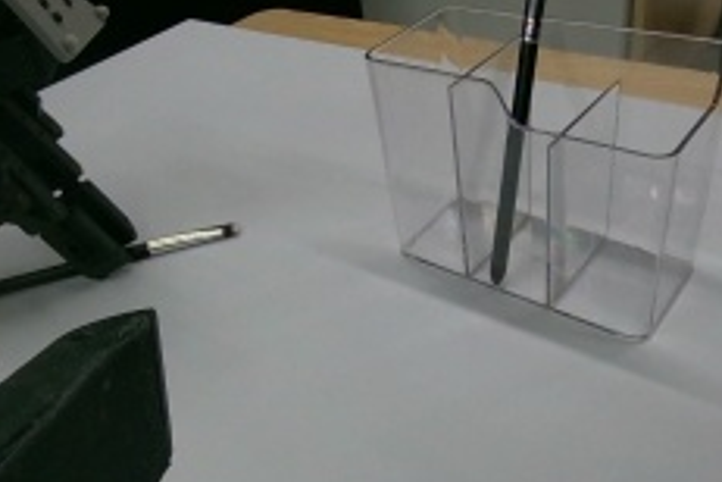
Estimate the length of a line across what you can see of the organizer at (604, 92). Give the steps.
Physical size ≈ 11.4 cm
Opposite edges: (519, 294), (555, 21)
Size in pixels = √((555 - 519)² + (294 - 21)²) = 275 px
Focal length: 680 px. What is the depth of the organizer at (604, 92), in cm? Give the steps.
Distance = focal length × physical size / size in pixels = 680 × 11.4 / 275 = 28.2 cm
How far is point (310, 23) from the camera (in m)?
0.665
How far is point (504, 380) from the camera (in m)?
0.266
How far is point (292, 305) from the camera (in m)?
0.319
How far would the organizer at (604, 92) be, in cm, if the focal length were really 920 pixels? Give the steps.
Distance = focal length × physical size / size in pixels = 920 × 11.4 / 275 = 38.1 cm
